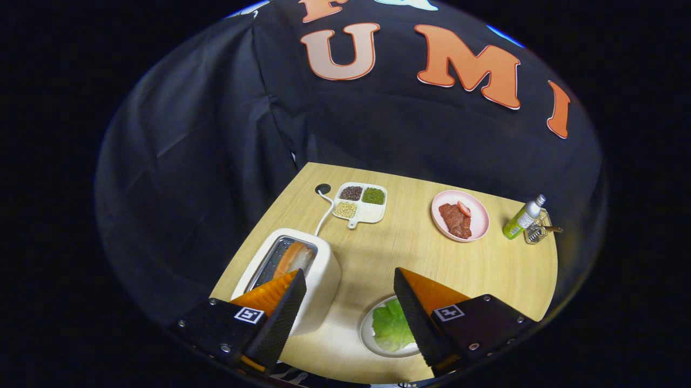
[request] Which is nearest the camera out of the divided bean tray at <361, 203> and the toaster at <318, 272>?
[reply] toaster
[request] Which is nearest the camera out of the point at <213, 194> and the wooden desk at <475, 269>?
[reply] wooden desk at <475, 269>
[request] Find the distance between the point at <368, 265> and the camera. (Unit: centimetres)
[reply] 42.1
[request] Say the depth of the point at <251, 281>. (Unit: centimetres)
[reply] 23.5
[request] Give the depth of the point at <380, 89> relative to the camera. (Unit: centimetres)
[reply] 53.2
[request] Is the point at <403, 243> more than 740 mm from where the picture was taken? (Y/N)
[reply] N
